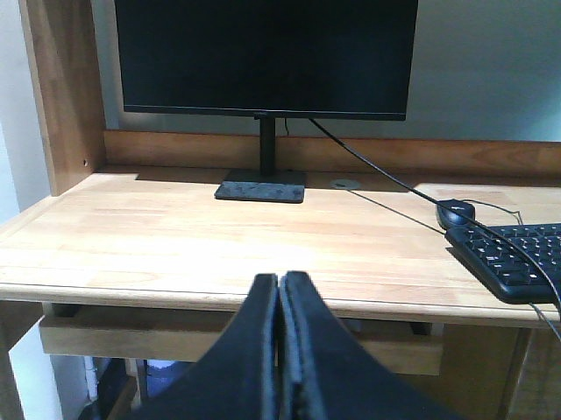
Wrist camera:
**Looking at this photo, what's the depth of pixel <433, 372>?**
22.0 inches

**How far off is pixel <351, 344> from whoever took this picture?**
3.3 inches

**Need the closer of pixel <197, 343> and pixel <10, 329> to the camera.**
pixel <197, 343>

**hey which is further back, pixel <230, 163> or pixel <347, 392>**
pixel <230, 163>

**If I'm looking through this camera, how far away is pixel <137, 138>?**
39.7 inches

**How much is the distance from pixel <137, 138> to pixel <347, 392>?**
40.0 inches

